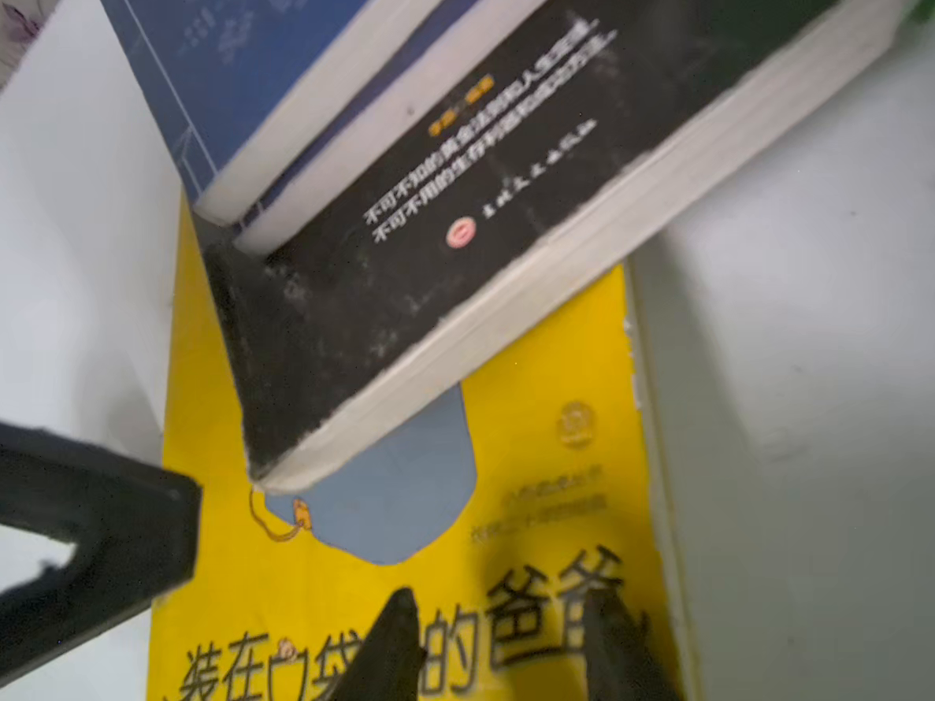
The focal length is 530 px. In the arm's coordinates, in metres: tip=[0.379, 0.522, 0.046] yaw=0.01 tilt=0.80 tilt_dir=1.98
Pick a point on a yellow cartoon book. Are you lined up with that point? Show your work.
Yellow cartoon book: at (487, 509)
Going straight down, the gripper lands at: (506, 609)
Offset right in the picture ≈ -0.005 m
Offset up in the picture ≈ 0.016 m
Picture right, in the arm's axes = (cos(yaw), sin(yaw)) = (cos(0.01), sin(0.01)) = (1.000, 0.010)
Picture up, in the arm's axes = (-sin(yaw), cos(yaw)) = (-0.010, 1.000)
Move = offset right × picture right + offset up × picture up = -0.005 × (1.000, 0.010) + 0.016 × (-0.010, 1.000) = (-0.005, 0.016) m
Target = tip + move = (0.379, 0.522) + (-0.005, 0.016) = (0.374, 0.538) m
Distance to move = √((-0.005)² + 0.016²) = 0.017 m
Lined up (within 0.02 m)? 0.017 < 0.02, so yes
